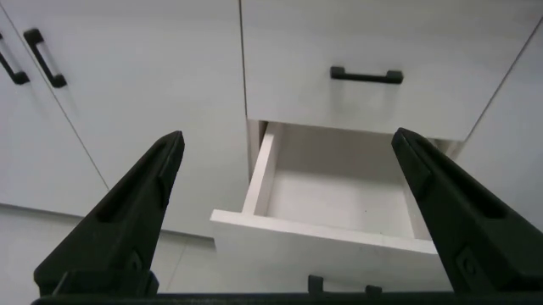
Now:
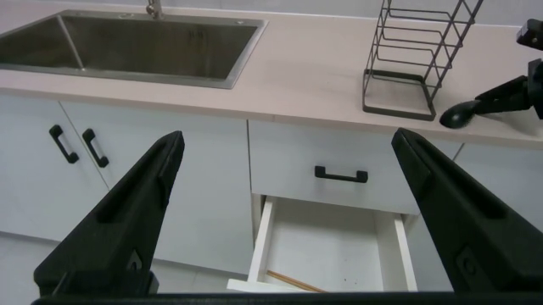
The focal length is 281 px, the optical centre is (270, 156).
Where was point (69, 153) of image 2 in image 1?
[15, 72]
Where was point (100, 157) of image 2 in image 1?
[54, 74]
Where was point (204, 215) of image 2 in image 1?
[189, 158]
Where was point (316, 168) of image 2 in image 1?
[333, 69]
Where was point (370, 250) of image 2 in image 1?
[396, 200]
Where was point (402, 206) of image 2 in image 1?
[444, 128]
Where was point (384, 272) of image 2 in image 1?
[414, 224]
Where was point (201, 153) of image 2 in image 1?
[181, 57]
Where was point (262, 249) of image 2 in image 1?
[262, 184]
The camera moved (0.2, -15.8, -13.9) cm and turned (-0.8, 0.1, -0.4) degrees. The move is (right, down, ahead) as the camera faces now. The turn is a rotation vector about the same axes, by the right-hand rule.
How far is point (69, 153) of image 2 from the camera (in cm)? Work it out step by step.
Match in image 1: (15, 72)
Lens distortion: small
With the camera's turn undone = (15, 72) rotated by (0.8, -0.1, 0.4) degrees = (14, 66)
Parallax in y = 66 - 153 = -87 px
Pixels from centre = 66 - 156 = -90 px
Depth = (focal length * move down - pixels from centre * move ahead) / parallax = (281 * (-15.8) - (-90) * (-13.9)) / (-87) = (-4439.8 - 1251) / (-87) = -5690.8 / (-87) = 65.4 cm
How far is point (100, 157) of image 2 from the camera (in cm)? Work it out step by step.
Match in image 1: (54, 74)
Lens distortion: small
With the camera's turn undone = (54, 74) rotated by (0.8, -0.1, 0.4) degrees = (53, 68)
Parallax in y = 68 - 157 = -89 px
Pixels from centre = 68 - 156 = -88 px
Depth = (focal length * move down - pixels from centre * move ahead) / parallax = (281 * (-15.8) - (-88) * (-13.9)) / (-89) = (-4439.8 - 1223.2) / (-89) = -5663 / (-89) = 63.6 cm
